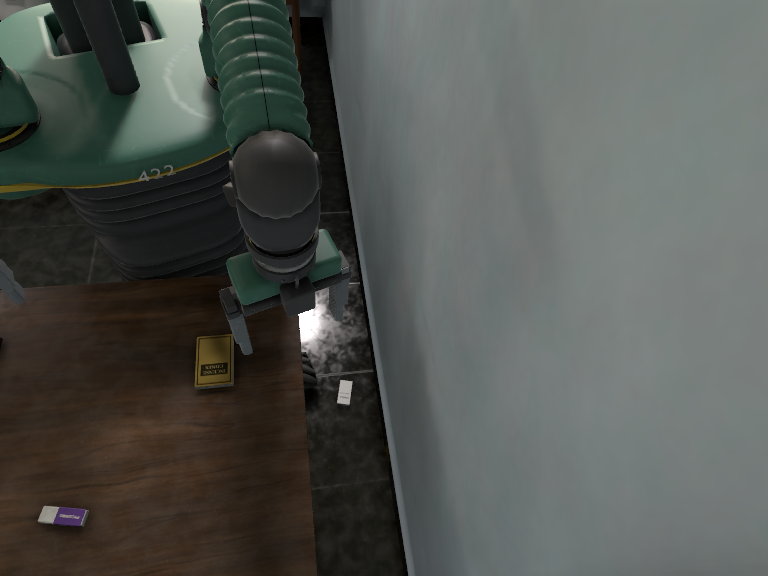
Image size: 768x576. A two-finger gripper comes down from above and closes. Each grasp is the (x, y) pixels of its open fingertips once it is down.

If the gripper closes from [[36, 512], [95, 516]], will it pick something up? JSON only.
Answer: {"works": true}

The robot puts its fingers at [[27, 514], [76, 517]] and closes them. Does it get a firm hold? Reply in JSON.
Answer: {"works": false, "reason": "finger_hits_object"}

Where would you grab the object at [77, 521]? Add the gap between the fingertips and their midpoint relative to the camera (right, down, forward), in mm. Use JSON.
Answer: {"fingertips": [[58, 534], [71, 500]], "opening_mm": 45, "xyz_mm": [-464, 333, 741]}

